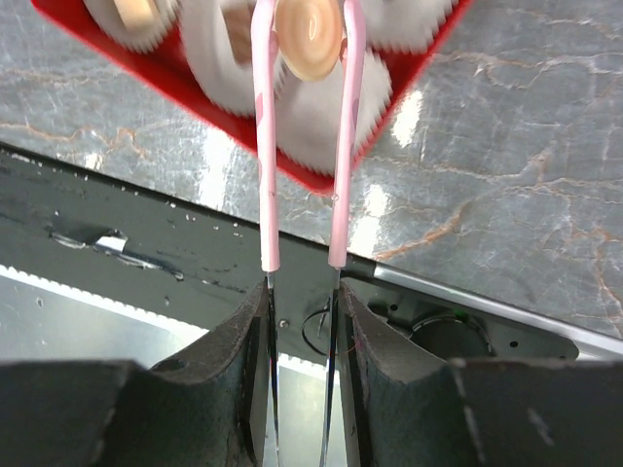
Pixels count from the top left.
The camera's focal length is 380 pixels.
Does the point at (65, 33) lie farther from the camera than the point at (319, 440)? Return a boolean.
false
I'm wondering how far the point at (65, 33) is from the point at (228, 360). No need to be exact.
roughly 0.30 metres
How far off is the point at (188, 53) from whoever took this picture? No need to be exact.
roughly 0.24 metres
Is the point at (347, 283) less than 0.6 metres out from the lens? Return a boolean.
true
